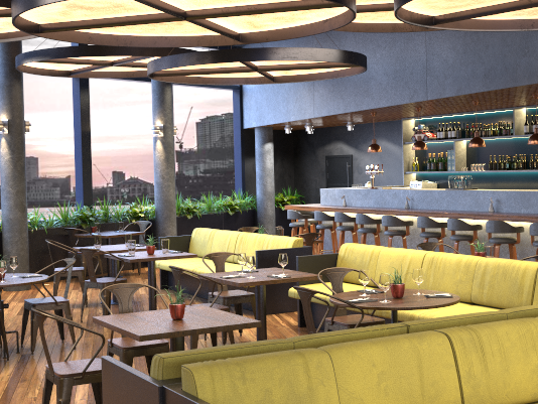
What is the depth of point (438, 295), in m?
6.989
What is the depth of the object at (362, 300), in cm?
686.6
